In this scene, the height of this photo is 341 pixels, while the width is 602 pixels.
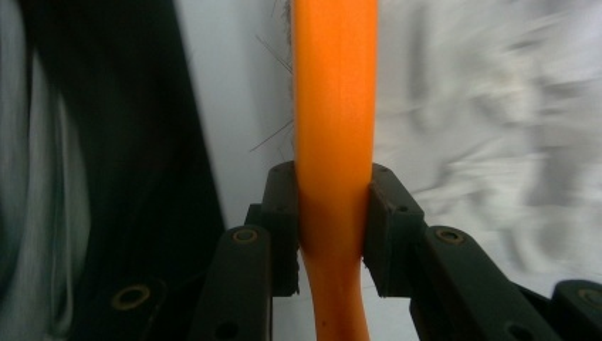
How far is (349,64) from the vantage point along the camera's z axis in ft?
0.262

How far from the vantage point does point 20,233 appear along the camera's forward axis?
0.196 m

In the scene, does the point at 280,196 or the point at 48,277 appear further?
the point at 48,277

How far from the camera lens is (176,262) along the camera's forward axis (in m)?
0.192

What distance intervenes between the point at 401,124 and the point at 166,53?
141 mm

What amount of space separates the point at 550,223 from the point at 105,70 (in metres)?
0.268

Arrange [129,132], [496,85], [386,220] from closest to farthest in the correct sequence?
[386,220]
[496,85]
[129,132]

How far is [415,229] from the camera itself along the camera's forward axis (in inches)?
2.97

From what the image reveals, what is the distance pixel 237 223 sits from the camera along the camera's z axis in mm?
182

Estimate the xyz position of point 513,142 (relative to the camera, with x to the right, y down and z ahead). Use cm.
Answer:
(11.3, -1.4, 16.2)

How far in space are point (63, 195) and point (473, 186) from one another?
0.245m

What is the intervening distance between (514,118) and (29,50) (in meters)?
0.288

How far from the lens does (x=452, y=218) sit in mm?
165

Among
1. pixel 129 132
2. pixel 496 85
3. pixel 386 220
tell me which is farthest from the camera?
pixel 129 132

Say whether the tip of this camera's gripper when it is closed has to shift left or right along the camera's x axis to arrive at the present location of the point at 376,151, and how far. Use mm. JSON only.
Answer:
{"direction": "right", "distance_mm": 33}

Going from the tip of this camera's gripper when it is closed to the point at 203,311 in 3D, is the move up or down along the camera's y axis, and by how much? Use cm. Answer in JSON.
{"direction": "down", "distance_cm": 1.7}

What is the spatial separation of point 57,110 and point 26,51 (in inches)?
1.55

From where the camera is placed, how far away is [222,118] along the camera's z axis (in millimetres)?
180

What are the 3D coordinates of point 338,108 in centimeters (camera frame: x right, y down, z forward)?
(1.0, -1.6, 8.2)

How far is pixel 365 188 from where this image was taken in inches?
3.55

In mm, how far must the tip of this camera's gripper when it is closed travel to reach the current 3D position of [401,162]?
73

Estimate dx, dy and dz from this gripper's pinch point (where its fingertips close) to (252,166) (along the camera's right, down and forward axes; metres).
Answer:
(-0.037, -0.008, 0.066)

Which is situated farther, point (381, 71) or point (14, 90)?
point (14, 90)

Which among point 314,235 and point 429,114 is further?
point 429,114

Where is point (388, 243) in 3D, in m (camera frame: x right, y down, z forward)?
(0.022, 0.018, 0.077)

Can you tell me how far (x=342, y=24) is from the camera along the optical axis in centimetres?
7.7

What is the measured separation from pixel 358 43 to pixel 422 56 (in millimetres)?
106
